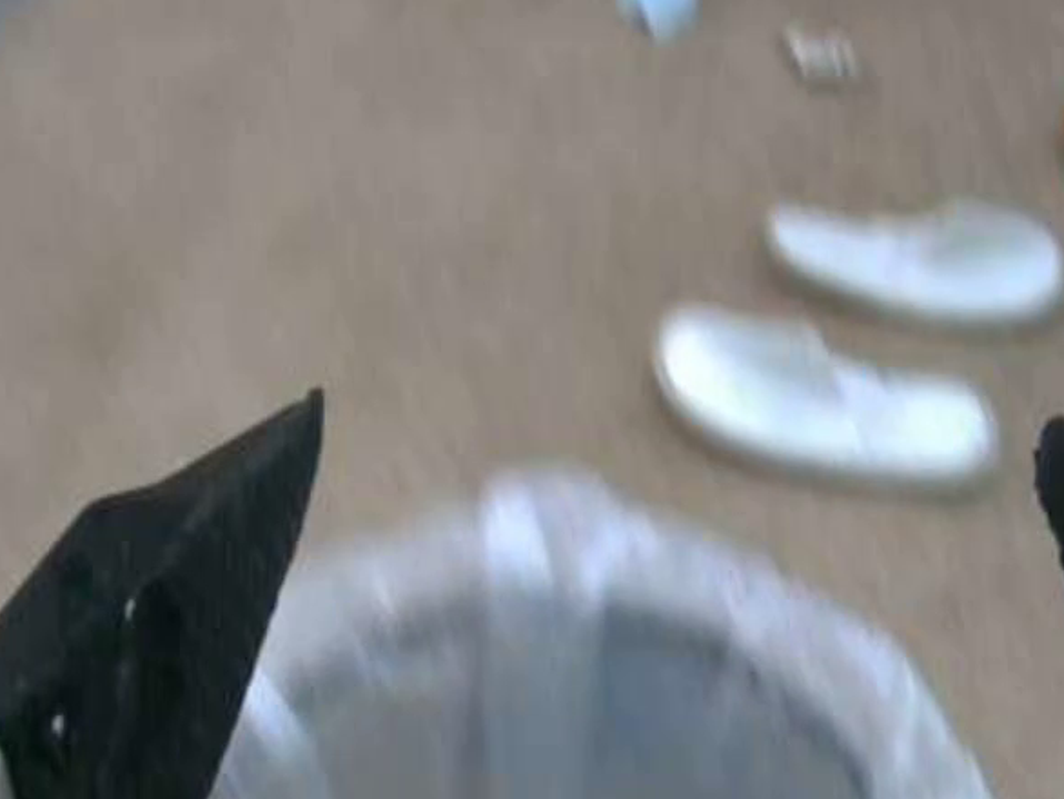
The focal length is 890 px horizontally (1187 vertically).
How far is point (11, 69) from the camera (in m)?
0.905
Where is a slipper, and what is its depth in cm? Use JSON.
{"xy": [758, 382], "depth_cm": 66.3}
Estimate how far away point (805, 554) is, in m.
0.610
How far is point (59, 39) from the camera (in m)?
0.940
